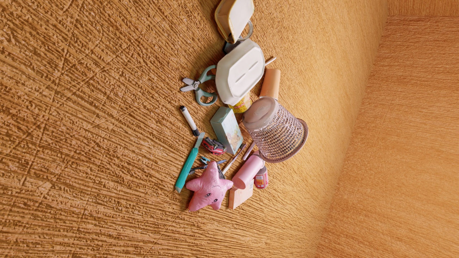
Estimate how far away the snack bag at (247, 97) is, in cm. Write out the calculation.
Opposite edges: (225, 43), (245, 110)
Real size across the view: about 24.0 cm
Size in the image = sqrt((245 - 225)^2 + (110 - 43)^2) = 70 px
Focal length: about 330 px
Distance from the camera = focal length * real size / size in the image = 330 * 24.0 / 70 = 113.1 cm
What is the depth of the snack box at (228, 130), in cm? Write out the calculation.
Opposite edges: (218, 108), (236, 153)
Real size across the view: about 16.9 cm
Size in the image = sqrt((236 - 218)^2 + (153 - 108)^2) = 48 px
Distance from the camera = focal length * real size / size in the image = 330 * 16.9 / 48 = 116.2 cm
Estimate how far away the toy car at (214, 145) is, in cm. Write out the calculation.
Opposite edges: (204, 137), (223, 153)
Real size across the view: about 8.4 cm
Size in the image = sqrt((223 - 204)^2 + (153 - 137)^2) = 25 px
Distance from the camera = focal length * real size / size in the image = 330 * 8.4 / 25 = 110.9 cm
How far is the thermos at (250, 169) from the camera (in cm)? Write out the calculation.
Opposite edges: (260, 156), (234, 186)
Real size across the view: about 16.2 cm
Size in the image = sqrt((260 - 234)^2 + (186 - 156)^2) = 40 px
Distance from the camera = focal length * real size / size in the image = 330 * 16.2 / 40 = 133.7 cm
